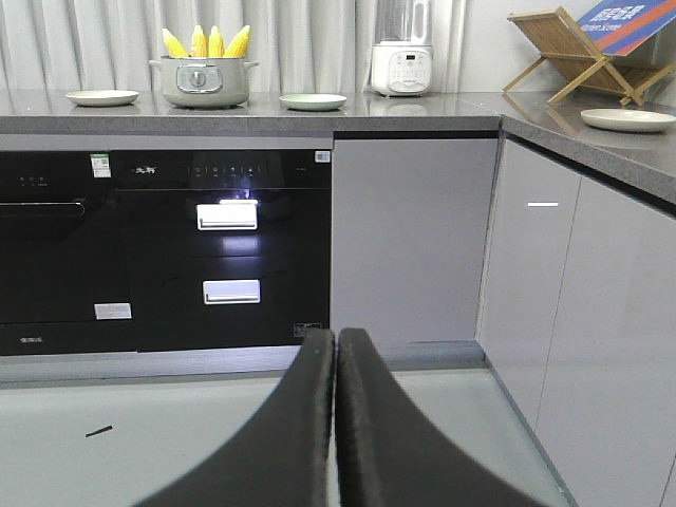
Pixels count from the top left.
Q: Is the grey cabinet at (x=413, y=244) less than 80 cm wide from edge to edge?
A: Yep.
Q: Answer right or left: where is the grey cabinet at (x=413, y=244) relative to the wooden rack at (x=570, y=53) in the photo?
A: Left.
Q: Which vertical direction in the frame gets the wooden rack at (x=570, y=53) over to the grey cabinet at (x=413, y=244)?
A: Down.
